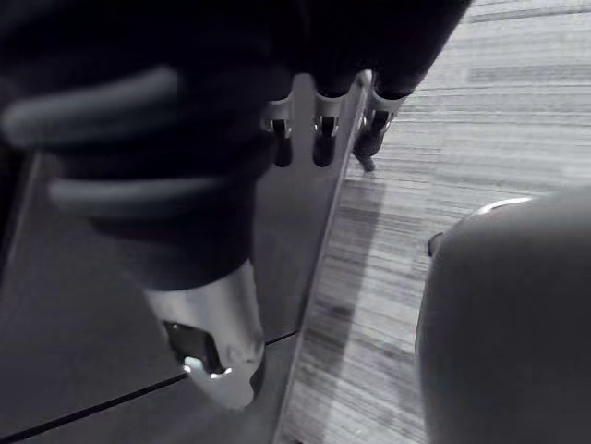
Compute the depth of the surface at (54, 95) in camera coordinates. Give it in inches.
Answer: 1.5 in
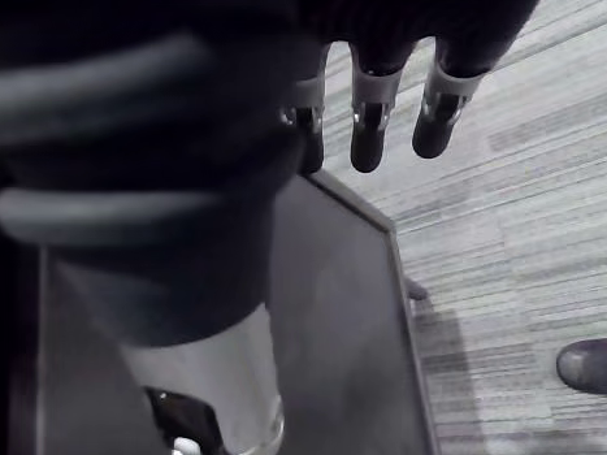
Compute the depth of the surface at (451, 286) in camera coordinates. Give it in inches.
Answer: 26.7 in
